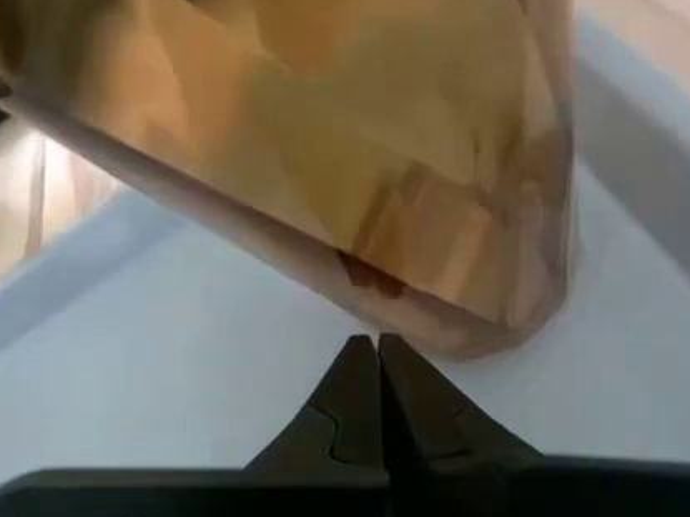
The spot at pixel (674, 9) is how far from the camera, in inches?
Depth: 6.6 in.

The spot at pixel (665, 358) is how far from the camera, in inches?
Depth: 4.9 in.

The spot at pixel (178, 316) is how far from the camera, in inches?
Depth: 8.0 in.

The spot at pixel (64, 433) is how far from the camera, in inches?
Depth: 8.0 in.

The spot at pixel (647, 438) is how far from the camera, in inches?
Depth: 4.7 in.

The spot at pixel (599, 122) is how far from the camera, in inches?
Depth: 5.9 in.

